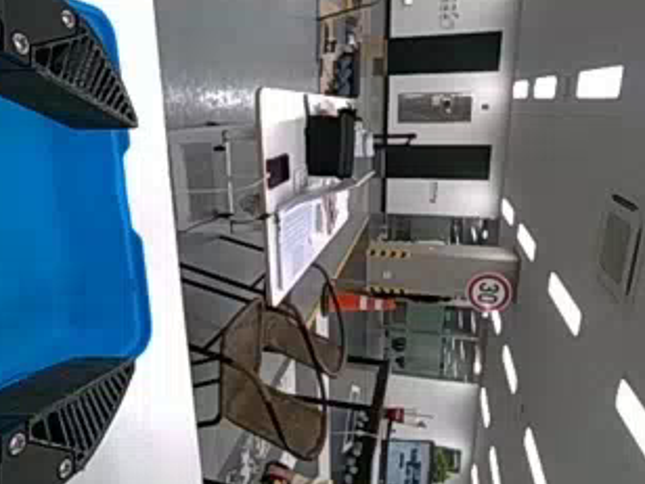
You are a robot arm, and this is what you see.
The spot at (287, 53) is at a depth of 3.68 meters.
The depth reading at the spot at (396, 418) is 2.42 meters.
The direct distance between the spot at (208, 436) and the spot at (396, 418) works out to 1.05 meters.
